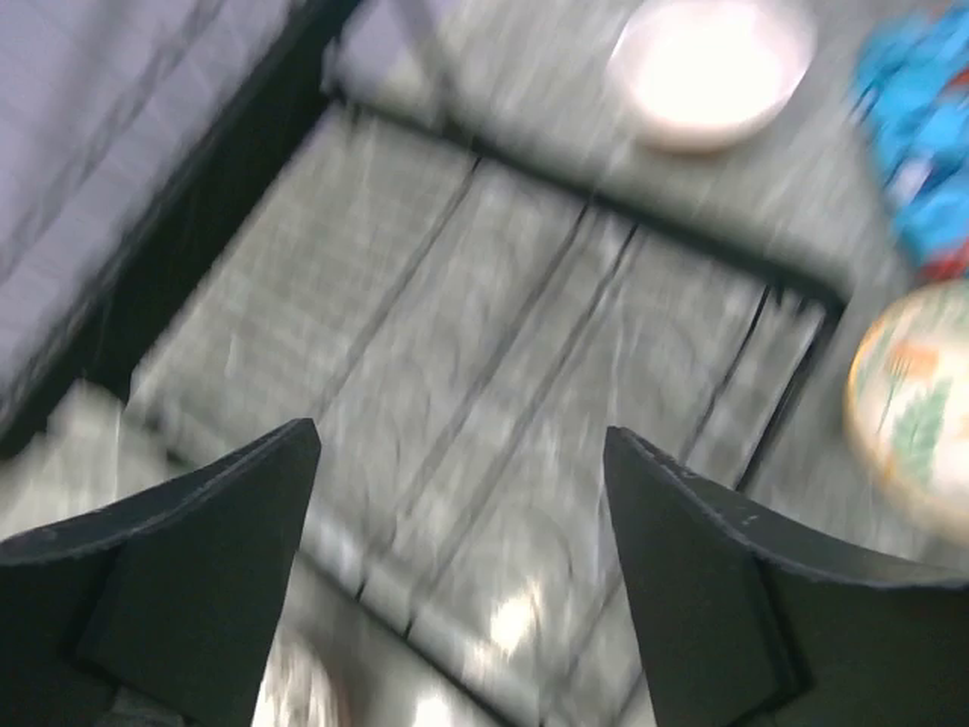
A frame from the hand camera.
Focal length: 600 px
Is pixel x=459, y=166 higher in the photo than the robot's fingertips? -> yes
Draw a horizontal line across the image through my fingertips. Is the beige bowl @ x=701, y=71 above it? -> yes
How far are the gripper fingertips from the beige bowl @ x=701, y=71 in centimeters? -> 39.5cm
